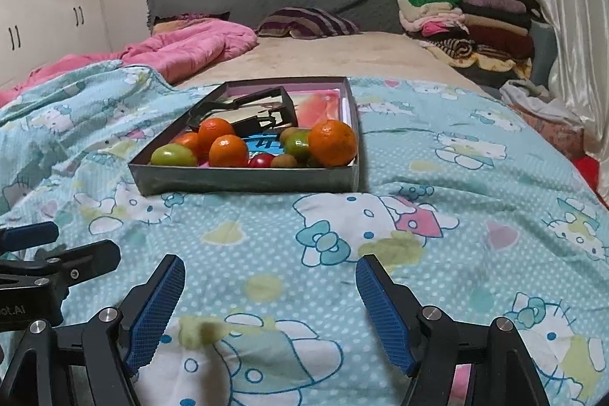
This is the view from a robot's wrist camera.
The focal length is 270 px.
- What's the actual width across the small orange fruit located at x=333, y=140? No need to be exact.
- 4 cm
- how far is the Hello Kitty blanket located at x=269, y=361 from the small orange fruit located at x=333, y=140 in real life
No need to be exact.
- 15 cm
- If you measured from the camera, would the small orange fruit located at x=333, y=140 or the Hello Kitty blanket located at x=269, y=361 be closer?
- the Hello Kitty blanket
